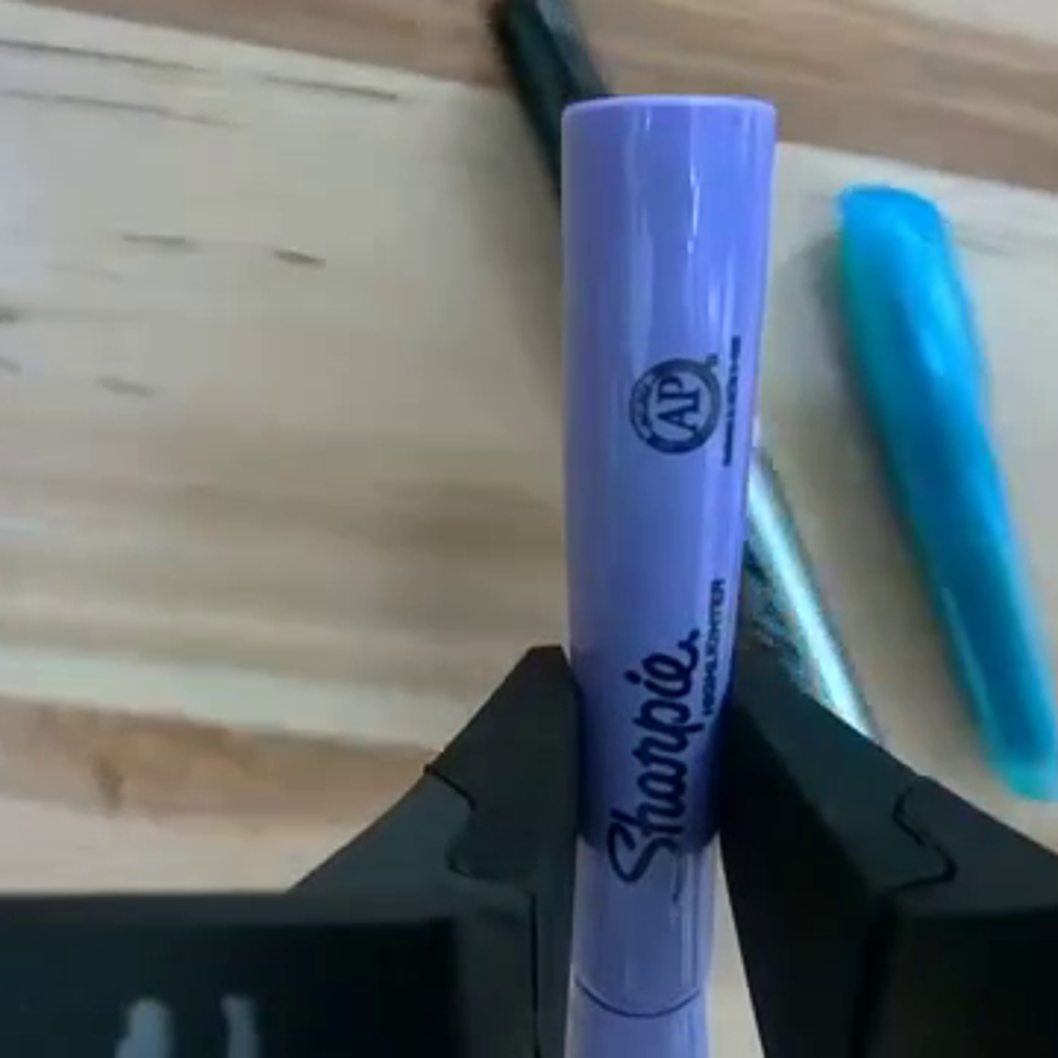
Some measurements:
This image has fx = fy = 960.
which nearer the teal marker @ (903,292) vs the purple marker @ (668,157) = the purple marker
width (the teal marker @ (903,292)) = 0.013 meters
